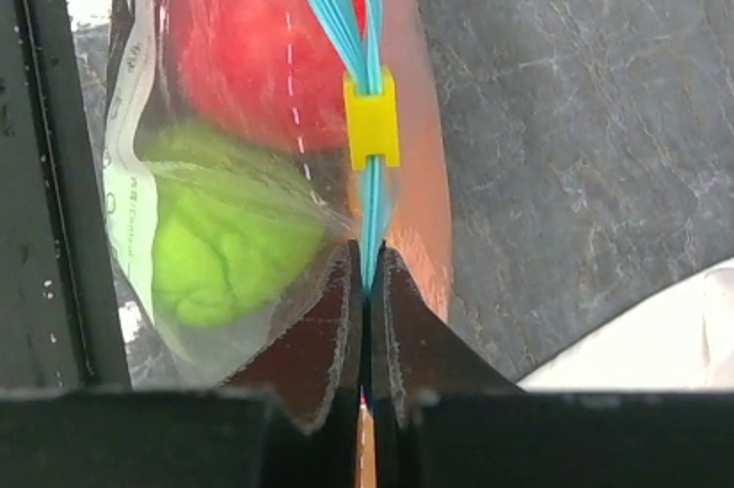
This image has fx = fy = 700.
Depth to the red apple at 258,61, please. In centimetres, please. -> 20.0
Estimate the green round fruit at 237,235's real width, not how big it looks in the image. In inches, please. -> 2.0
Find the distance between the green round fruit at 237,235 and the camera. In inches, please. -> 8.4
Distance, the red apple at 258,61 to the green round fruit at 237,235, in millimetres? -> 54
